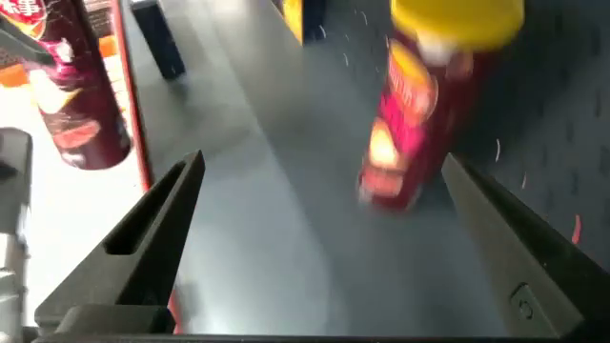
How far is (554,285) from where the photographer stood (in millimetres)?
67

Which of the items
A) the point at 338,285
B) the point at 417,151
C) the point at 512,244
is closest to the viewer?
the point at 512,244

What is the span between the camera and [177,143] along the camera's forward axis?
396 millimetres

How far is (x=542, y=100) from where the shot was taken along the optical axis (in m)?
0.217

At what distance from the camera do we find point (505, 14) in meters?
0.175

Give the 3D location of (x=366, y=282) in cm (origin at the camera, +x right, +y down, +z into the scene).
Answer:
(6.1, 11.3, 30.2)

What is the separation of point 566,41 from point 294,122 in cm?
28.9

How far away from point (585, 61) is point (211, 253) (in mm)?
335

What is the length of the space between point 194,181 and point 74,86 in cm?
20.7

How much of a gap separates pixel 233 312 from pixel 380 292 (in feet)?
0.465

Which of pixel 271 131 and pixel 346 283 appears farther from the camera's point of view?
pixel 271 131

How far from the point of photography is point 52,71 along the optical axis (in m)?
0.231

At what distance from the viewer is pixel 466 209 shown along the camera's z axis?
105mm

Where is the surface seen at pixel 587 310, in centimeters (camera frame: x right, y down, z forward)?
(5.7, 2.9, 6.1)

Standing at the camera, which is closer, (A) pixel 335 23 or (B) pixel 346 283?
(B) pixel 346 283

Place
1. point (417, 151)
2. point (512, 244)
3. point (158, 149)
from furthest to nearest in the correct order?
point (158, 149), point (417, 151), point (512, 244)

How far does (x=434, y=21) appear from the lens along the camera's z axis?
0.571 feet

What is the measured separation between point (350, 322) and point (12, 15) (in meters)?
0.348

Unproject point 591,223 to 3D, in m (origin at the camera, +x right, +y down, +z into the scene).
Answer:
(0.198, 0.039, 0.212)

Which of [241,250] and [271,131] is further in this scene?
[271,131]

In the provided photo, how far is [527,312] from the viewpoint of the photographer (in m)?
0.075

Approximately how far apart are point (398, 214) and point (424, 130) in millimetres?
145

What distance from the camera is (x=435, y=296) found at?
11.58 inches
